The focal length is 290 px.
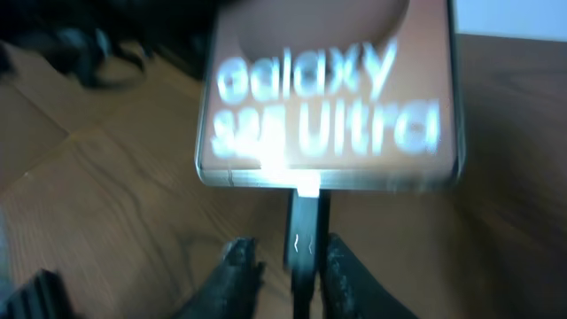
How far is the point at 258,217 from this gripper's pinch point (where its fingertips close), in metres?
0.29

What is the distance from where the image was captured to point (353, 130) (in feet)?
0.25

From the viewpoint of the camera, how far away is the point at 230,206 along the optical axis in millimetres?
408

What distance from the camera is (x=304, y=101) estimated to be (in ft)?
0.27

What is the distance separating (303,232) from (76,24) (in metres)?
0.14

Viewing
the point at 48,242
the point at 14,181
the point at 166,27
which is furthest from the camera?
the point at 14,181

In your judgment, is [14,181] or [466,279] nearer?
[466,279]

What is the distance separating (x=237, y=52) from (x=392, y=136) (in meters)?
0.06

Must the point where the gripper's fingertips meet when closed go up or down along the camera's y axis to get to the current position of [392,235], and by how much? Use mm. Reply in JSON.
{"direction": "down", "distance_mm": 50}

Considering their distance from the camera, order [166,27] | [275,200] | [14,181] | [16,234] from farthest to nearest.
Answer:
[14,181], [16,234], [275,200], [166,27]

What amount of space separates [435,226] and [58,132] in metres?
0.76

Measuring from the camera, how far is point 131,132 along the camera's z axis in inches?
24.52

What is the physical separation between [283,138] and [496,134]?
380 mm

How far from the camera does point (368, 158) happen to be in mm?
74

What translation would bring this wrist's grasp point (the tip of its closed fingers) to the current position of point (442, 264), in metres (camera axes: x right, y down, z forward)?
(0.159, 0.070, 0.184)

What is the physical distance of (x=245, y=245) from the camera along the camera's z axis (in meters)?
0.09

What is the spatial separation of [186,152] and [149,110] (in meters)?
0.23

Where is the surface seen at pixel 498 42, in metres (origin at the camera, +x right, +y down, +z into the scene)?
(0.350, -0.185, 0.457)

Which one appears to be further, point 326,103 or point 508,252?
point 508,252

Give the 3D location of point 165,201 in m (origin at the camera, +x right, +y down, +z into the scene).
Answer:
(-0.183, 0.069, 0.453)

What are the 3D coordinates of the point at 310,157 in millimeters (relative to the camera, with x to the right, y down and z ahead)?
(8, 0, 80)

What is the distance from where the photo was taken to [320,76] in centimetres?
8.3

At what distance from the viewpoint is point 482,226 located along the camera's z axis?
0.950 ft

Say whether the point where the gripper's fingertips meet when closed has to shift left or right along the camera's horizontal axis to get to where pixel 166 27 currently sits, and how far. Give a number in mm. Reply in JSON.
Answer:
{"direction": "left", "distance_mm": 44}

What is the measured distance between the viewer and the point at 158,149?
0.55 metres

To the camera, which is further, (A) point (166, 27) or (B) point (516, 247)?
(B) point (516, 247)

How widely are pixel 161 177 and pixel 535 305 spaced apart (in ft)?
1.64
